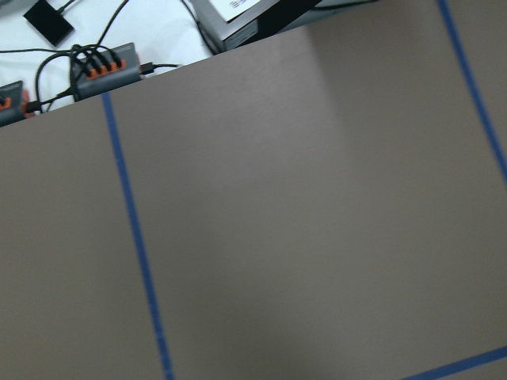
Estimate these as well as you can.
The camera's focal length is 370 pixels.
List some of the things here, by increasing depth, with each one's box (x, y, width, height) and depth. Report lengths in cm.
- black electronic device box: [190, 0, 131, 52], 47.6 cm
- black electronic device box: [24, 0, 50, 47], 55.3 cm

